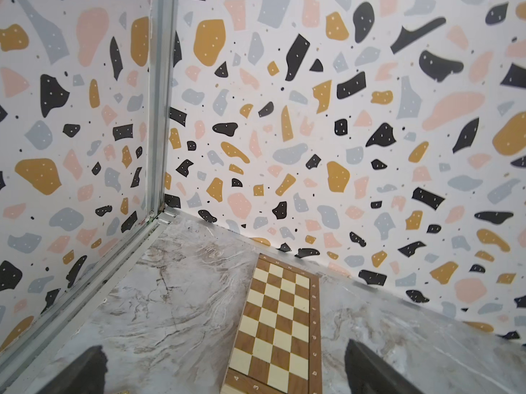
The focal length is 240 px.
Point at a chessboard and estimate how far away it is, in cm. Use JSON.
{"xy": [272, 380], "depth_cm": 29.5}
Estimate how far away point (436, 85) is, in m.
0.352
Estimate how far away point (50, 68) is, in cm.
28.2
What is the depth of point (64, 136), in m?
0.328
